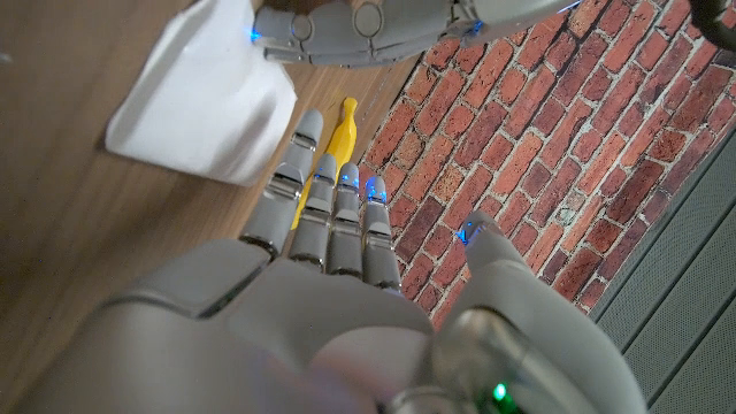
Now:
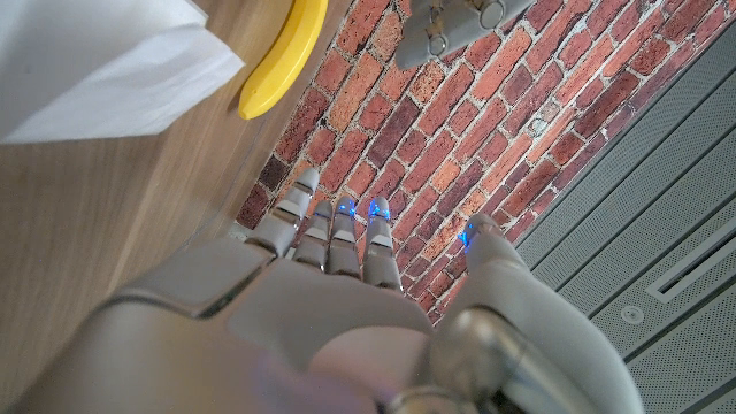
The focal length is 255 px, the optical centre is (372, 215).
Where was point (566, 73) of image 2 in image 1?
[583, 165]
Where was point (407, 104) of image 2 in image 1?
[431, 203]
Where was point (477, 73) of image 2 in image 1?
[495, 172]
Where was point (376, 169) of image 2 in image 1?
[405, 264]
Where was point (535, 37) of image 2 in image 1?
[545, 139]
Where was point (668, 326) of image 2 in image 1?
out of view
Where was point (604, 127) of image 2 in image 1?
[640, 212]
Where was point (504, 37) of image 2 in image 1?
[516, 141]
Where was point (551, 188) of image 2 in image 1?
[597, 277]
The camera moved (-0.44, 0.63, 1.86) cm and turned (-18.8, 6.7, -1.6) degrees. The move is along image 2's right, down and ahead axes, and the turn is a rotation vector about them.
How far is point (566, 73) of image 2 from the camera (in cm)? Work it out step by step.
Match in image 1: (583, 165)
Lens distortion: small, but non-square pixels can throw off triangulation
Depth: about 70.0 cm
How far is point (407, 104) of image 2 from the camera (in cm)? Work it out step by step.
Match in image 1: (431, 203)
Lens distortion: small, but non-square pixels can throw off triangulation
Depth: about 67.7 cm
